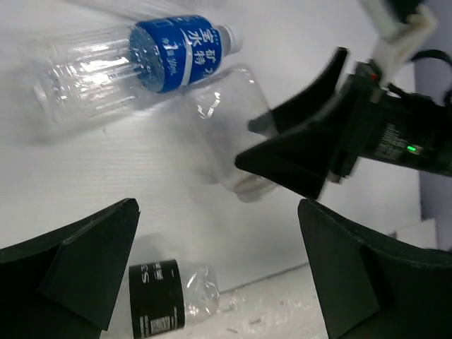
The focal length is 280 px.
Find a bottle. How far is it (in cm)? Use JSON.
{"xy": [93, 73], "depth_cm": 25.4}
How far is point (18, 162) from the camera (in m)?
0.222
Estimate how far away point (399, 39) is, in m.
0.183
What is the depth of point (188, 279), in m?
0.307
